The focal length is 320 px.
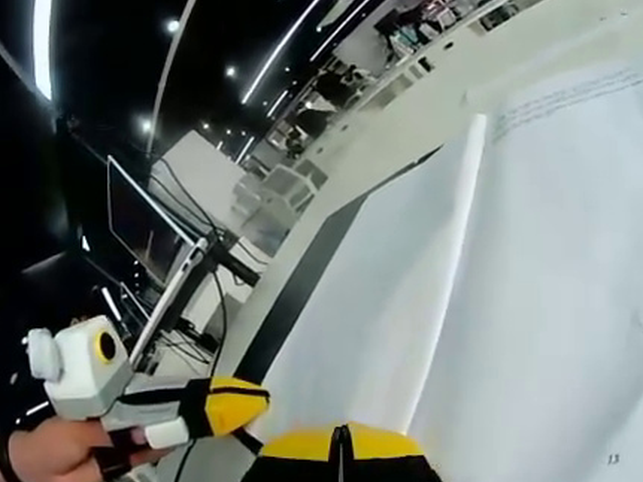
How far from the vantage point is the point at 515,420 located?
0.067m

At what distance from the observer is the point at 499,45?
455 millimetres

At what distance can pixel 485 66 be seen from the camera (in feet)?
1.353

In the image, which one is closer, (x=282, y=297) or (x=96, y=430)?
(x=96, y=430)

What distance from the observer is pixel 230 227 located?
13.986ft

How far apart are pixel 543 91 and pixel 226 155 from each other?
4957 mm

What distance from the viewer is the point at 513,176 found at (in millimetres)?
149

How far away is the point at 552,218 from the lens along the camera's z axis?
0.353ft

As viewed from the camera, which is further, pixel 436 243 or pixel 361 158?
pixel 361 158

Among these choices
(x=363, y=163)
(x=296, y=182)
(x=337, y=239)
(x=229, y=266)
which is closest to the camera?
(x=337, y=239)

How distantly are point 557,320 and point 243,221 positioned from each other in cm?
442.3

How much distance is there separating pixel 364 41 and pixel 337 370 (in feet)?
18.834

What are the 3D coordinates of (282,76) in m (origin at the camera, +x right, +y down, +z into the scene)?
(-0.687, -2.898, 4.969)

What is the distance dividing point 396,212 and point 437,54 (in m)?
2.201

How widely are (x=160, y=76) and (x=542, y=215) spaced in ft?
13.501

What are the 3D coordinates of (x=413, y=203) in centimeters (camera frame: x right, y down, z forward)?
(7.4, -3.2, 24.8)

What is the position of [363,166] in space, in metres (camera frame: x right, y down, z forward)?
(0.073, -0.135, 0.552)

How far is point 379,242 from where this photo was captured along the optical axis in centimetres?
25.4

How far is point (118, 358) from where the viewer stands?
204 mm

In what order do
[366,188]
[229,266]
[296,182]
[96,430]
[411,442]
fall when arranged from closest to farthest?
[411,442] → [96,430] → [366,188] → [229,266] → [296,182]

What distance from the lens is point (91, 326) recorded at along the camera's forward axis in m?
0.186

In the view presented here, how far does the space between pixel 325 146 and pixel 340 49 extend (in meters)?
3.085

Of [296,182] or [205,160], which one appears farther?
[205,160]
